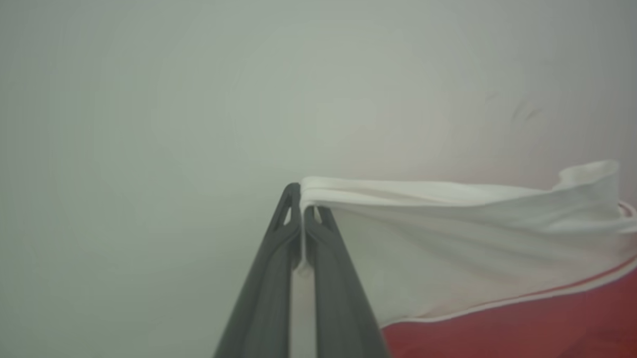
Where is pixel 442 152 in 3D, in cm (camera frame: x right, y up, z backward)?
(8.6, 1.9, -18.1)

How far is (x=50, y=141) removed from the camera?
16.8cm

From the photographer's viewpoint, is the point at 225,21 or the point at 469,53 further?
the point at 469,53

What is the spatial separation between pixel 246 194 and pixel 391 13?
0.201m

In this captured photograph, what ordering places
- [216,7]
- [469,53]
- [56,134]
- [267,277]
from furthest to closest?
1. [469,53]
2. [56,134]
3. [216,7]
4. [267,277]

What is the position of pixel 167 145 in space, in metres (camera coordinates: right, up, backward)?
(-0.102, 0.023, -0.172)

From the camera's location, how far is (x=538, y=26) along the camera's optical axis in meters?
0.256

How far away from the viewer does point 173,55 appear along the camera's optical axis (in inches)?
5.89

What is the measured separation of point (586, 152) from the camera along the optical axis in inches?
7.43

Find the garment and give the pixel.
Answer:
[533, 331]

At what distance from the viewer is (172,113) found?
163 mm

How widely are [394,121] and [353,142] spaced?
0.097 ft

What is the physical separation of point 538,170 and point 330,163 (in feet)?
0.513

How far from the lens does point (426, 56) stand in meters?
0.234

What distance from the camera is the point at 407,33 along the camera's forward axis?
229mm

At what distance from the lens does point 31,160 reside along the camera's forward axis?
0.566 feet

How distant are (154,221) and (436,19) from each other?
303 millimetres

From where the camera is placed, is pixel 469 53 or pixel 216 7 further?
pixel 469 53
